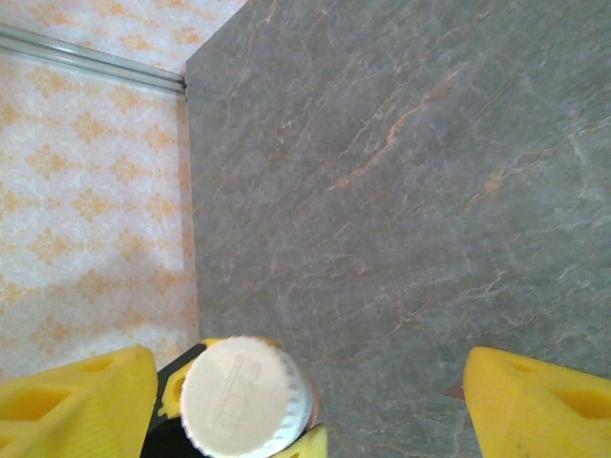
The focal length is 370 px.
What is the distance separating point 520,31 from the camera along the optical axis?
11.28 inches

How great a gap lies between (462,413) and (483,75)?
288 mm

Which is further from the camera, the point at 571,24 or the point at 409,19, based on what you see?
the point at 409,19

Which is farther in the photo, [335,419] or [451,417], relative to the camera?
[335,419]

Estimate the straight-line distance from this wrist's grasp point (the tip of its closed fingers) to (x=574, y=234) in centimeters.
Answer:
25.3

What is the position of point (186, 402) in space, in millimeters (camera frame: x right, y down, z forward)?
(-44, 63, 133)

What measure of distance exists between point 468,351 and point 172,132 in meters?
0.698

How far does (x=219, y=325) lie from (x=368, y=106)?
436 millimetres

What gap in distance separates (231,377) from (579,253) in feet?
0.830

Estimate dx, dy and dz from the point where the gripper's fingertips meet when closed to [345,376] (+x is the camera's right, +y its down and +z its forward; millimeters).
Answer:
(40, 135, 327)

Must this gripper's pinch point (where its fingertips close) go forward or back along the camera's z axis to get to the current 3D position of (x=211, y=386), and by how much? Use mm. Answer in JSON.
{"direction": "forward", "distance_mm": 41}

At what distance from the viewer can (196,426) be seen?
128 millimetres

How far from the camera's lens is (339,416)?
427mm

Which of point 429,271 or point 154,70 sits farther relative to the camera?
point 154,70

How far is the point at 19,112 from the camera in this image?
60.5 cm

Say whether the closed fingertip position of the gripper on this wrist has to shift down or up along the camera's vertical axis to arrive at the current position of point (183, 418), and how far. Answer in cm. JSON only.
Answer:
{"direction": "down", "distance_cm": 3.3}

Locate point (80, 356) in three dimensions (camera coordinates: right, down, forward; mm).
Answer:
(-387, 221, 626)

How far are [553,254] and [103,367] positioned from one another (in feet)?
0.965

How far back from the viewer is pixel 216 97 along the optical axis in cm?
63.4

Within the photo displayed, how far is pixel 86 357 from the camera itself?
0.631 metres

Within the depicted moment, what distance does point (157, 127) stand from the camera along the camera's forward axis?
75.9 centimetres

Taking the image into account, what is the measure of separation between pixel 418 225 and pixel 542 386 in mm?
290

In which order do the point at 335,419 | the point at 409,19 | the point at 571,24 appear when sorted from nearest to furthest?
the point at 571,24
the point at 409,19
the point at 335,419

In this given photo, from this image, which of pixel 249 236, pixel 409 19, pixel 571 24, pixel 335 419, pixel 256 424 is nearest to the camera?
pixel 256 424

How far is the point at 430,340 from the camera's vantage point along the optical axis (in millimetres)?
344

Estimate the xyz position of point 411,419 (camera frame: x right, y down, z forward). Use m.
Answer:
(0.099, 0.187, 0.358)

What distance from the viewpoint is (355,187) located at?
40.9 cm
